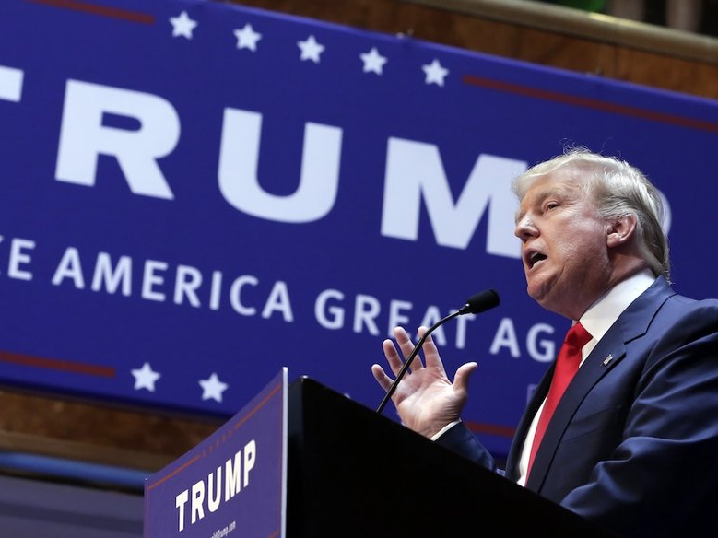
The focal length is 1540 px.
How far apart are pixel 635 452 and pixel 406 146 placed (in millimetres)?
2335

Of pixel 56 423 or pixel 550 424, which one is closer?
pixel 550 424

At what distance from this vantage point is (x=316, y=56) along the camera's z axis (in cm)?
427

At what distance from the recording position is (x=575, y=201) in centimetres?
264

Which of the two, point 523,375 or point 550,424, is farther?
point 523,375

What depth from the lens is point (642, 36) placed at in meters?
4.89

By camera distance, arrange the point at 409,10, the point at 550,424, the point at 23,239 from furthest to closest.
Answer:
the point at 409,10
the point at 23,239
the point at 550,424

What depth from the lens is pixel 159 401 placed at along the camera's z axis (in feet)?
12.6

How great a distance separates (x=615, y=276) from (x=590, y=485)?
0.65 meters

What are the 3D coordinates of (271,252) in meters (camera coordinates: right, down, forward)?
(-0.23, -0.04, 4.06)

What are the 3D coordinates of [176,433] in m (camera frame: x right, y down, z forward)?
(-0.52, 0.47, 4.36)

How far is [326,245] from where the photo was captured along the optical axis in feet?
13.5

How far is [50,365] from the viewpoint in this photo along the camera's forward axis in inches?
150

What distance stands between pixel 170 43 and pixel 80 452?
3.75 ft

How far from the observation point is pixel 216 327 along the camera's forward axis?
155 inches

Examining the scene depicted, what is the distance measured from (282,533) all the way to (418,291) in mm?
2482

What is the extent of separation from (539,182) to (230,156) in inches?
62.5

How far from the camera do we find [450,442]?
2.28 m

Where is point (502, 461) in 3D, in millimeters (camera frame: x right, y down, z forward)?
(377, 506, 4028)

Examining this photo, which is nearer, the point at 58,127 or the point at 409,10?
the point at 58,127

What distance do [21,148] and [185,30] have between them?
57cm

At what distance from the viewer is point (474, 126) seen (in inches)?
170

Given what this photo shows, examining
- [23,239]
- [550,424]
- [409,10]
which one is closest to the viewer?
[550,424]
